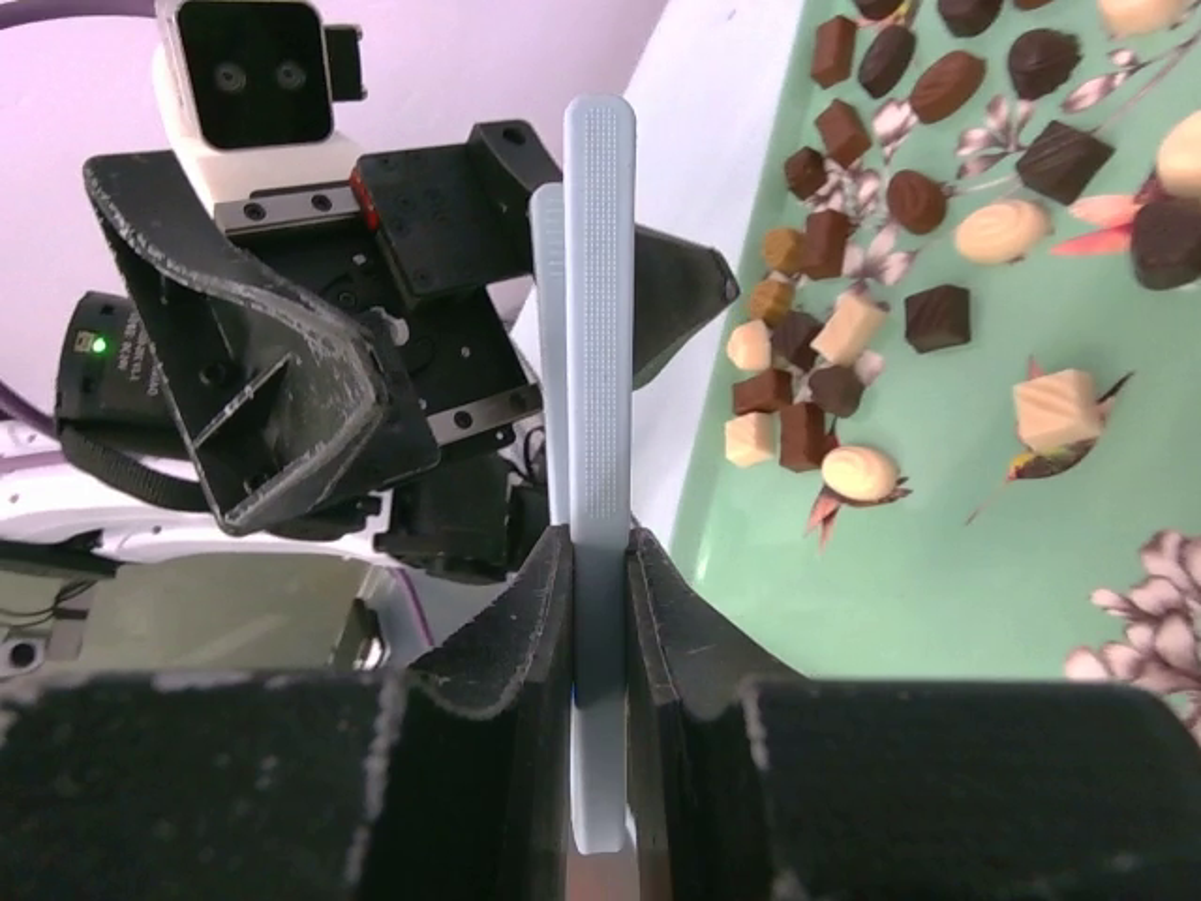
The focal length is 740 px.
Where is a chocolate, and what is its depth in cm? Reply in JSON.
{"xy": [1057, 167], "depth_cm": 30.1}
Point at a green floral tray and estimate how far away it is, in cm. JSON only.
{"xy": [999, 571], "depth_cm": 30.3}
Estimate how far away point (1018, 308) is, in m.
0.318
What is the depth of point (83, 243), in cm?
61.8
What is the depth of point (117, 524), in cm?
43.8
